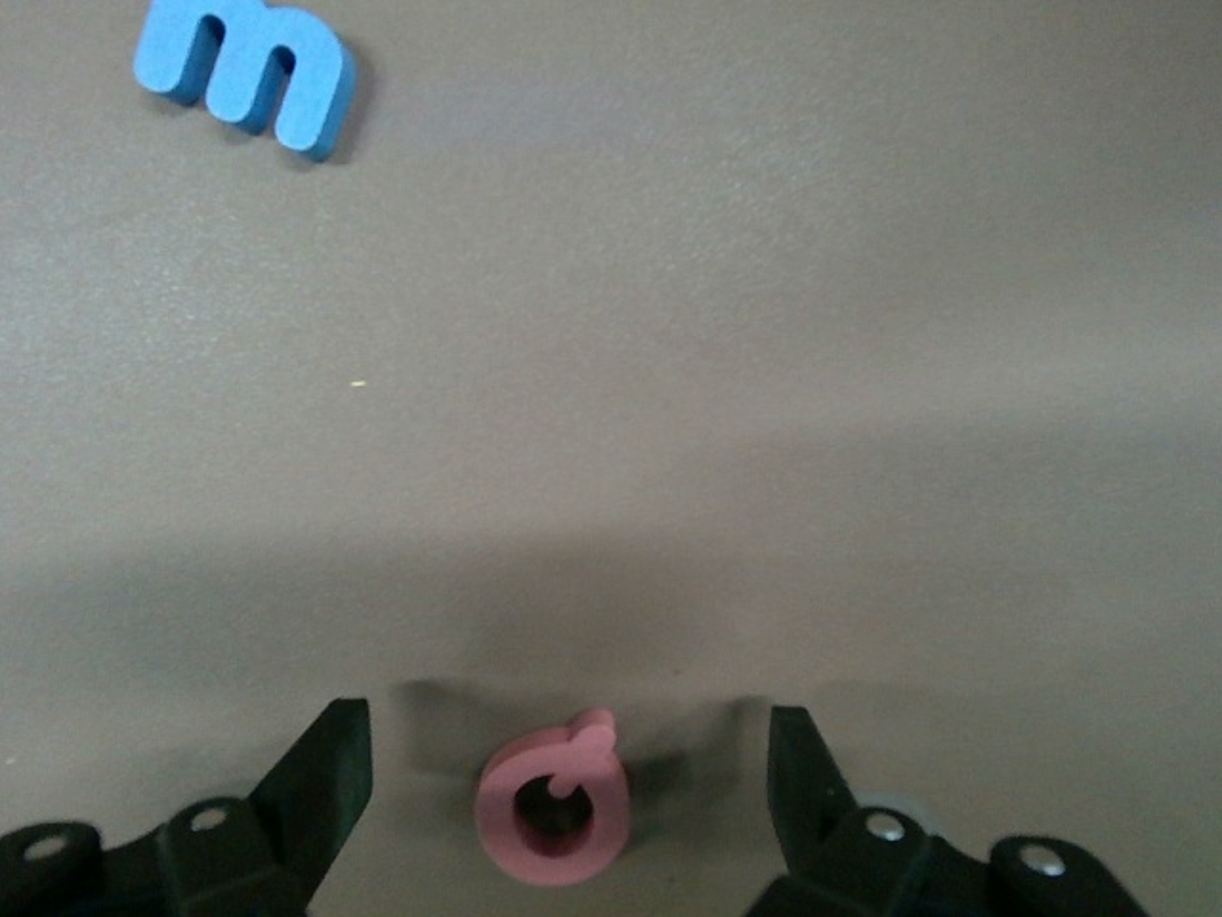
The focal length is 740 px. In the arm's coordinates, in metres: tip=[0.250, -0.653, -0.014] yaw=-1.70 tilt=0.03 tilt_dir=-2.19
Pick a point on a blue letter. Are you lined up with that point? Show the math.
Blue letter: pixel (239, 42)
Going straight down, the gripper lands at: (570, 746)
Gap right in the picture ≈ -0.056 m
Gap up in the picture ≈ 0.143 m
Picture right, in the arm's axes = (cos(yaw), sin(yaw)) = (cos(-1.70), sin(-1.70)) = (-0.129, -0.992)
Picture up, in the arm's axes = (-sin(yaw), cos(yaw)) = (0.992, -0.129)
Move = gap right * picture right + gap up * picture up = -0.056 * (-0.129, -0.992) + 0.143 * (0.992, -0.129) = (0.149, 0.037) m
New position = tip + move = (0.250, -0.653) + (0.149, 0.037) = (0.399, -0.616) m
Length of the move = sqrt(0.149^2 + 0.037^2) = 0.154 m
Lined up (within 0.02 m)? 0.154 >= 0.02, so no
